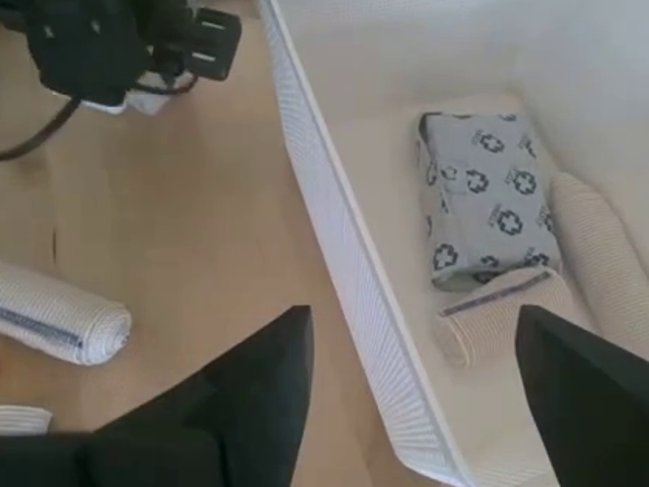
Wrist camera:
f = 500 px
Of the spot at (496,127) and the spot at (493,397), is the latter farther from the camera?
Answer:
no
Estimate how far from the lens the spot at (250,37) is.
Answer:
About 56.3 centimeters.
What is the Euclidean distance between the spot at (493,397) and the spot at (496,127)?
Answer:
roughly 24.7 centimeters
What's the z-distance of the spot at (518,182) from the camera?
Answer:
Estimated at 43.5 centimeters.
